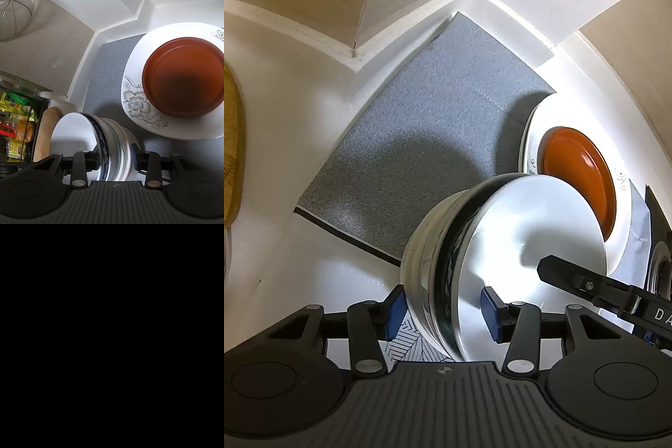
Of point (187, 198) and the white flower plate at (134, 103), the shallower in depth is point (187, 198).
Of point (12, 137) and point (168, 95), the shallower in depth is point (168, 95).
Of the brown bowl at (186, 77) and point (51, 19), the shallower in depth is the brown bowl at (186, 77).
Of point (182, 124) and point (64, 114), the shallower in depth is point (182, 124).
